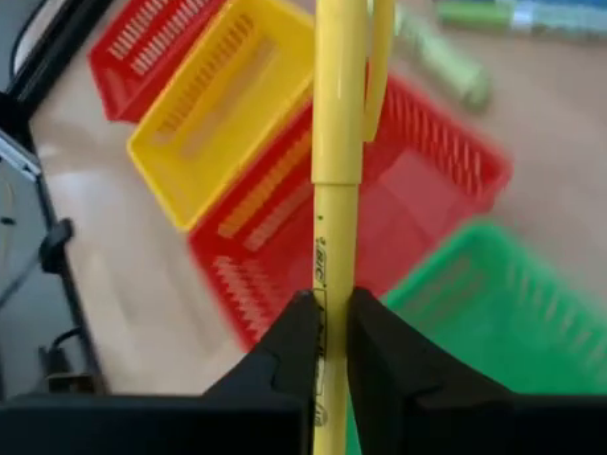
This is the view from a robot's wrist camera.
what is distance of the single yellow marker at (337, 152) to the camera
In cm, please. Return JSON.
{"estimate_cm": 9.0}
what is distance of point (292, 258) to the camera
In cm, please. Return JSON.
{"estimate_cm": 28.4}
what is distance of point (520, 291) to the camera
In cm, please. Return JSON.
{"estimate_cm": 20.8}
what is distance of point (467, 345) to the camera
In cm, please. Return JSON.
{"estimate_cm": 21.5}
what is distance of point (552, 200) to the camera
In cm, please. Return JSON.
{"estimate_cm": 21.6}
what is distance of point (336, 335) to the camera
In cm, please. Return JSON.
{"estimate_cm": 9.7}
